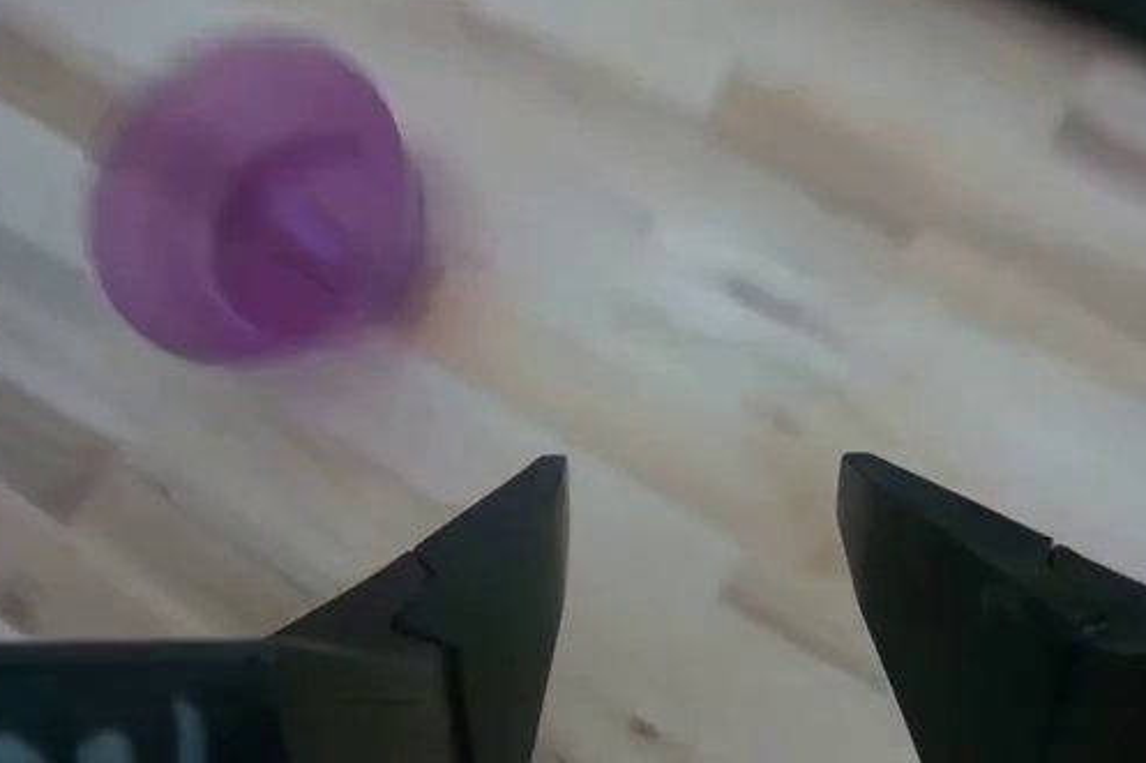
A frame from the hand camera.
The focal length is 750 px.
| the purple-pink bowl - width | 12.2 cm |
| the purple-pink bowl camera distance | 30.1 cm |
